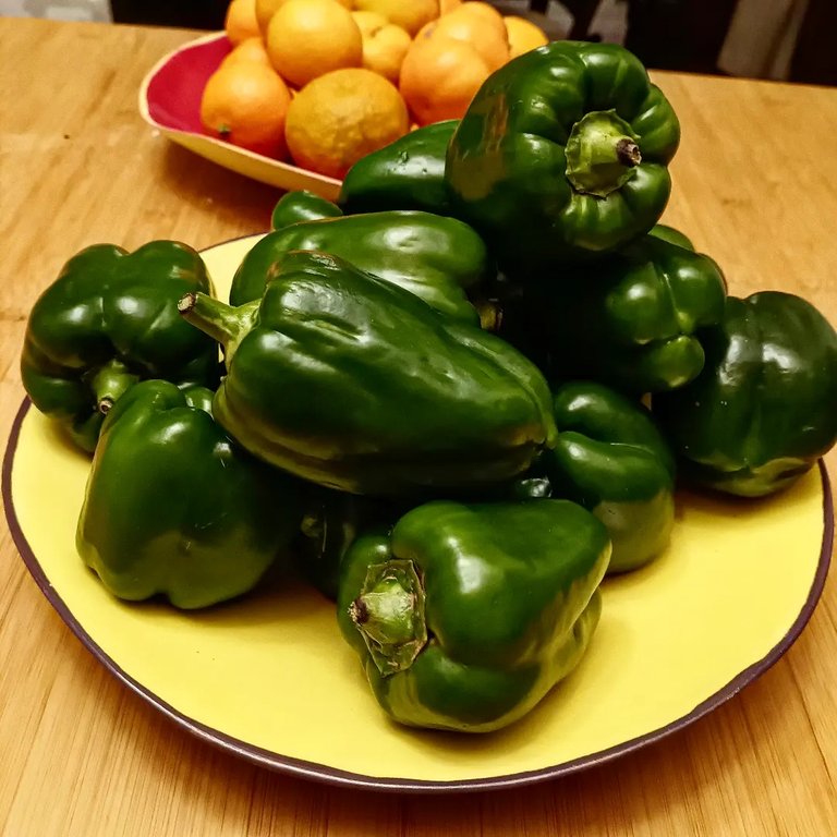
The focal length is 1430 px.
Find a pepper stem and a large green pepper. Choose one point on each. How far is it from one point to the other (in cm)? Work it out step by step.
Pepper stem: at (391, 615), depth: about 48.7 cm
Large green pepper: at (371, 385), depth: about 49.7 cm
Offset across the image: about 7.9 cm
Depth offset = 49.7 - 48.7 = 1.0 cm
Total distance = sqrt(offset across the image^2 + depth offset^2) = sqrt(7.9^2 + 1.0^2) = 8.0 cm
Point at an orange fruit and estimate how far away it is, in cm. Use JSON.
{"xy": [343, 120], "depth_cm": 70.9}
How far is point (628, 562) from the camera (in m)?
0.540
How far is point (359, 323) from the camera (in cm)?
49.8
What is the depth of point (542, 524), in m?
0.501
